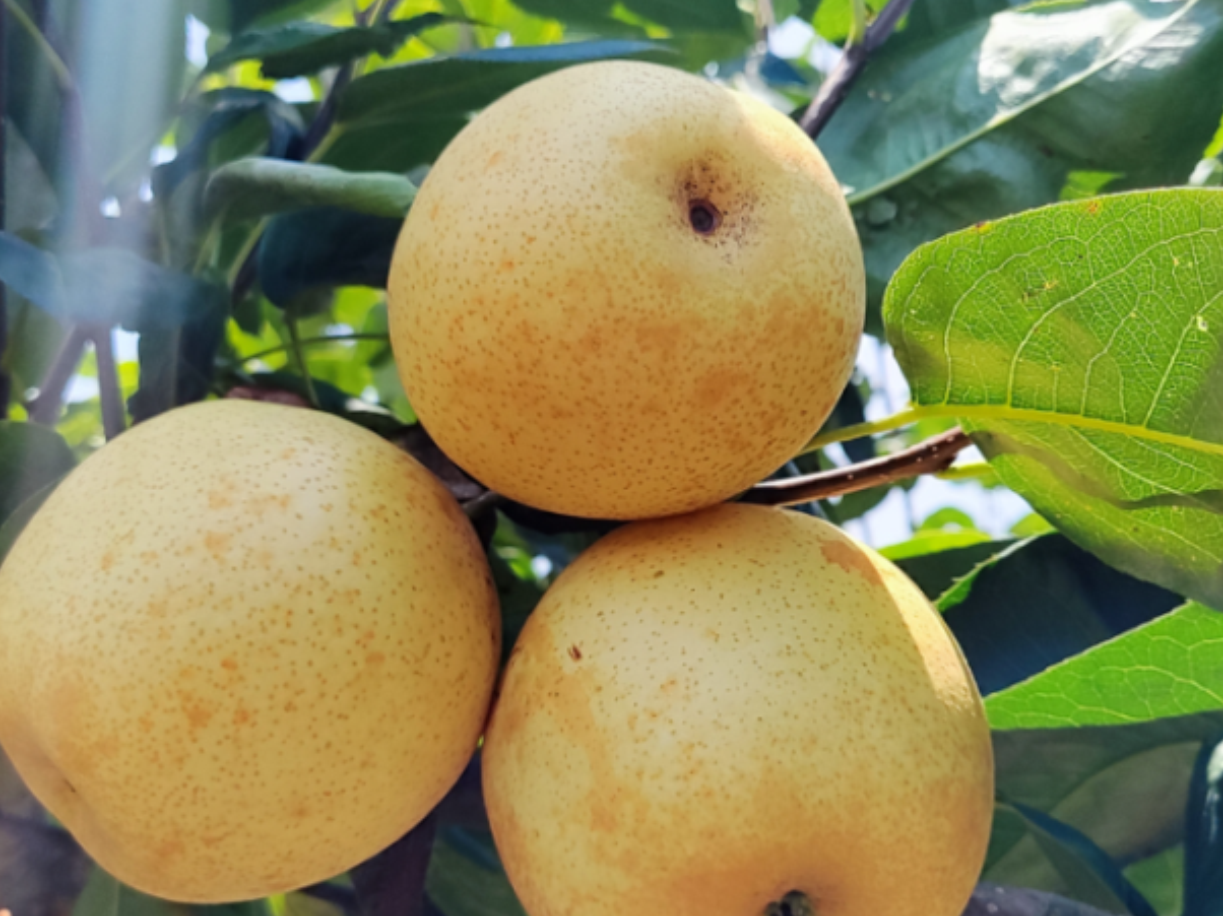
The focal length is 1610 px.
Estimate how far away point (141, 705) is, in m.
0.24
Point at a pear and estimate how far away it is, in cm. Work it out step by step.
Position in the image: (238, 648)
Endpoints: (3, 746), (478, 551)
Size in the image = √((478 − 3)² + (746 − 551)²) = 513 px
Physical size ≈ 8.0 cm
Depth = focal length × physical size ÷ size in the image = 1610 × 8.0 ÷ 513 = 25.1 cm
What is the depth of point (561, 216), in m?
0.24
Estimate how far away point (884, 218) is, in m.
0.34
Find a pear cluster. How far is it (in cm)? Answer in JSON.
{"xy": [634, 681], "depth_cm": 25.0}
